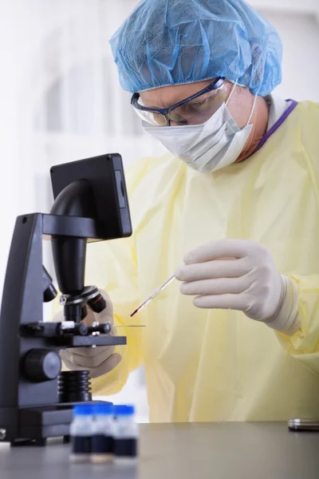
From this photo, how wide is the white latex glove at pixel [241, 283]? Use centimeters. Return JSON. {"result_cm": 9}
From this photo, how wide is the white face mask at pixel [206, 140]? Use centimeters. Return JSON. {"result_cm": 14}
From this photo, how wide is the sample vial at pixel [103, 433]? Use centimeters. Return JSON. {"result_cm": 2}
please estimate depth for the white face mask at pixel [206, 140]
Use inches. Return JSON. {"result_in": 55}
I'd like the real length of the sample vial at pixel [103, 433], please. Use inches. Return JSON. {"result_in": 2}
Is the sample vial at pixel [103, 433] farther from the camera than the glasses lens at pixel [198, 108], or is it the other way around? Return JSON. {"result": "glasses lens"}
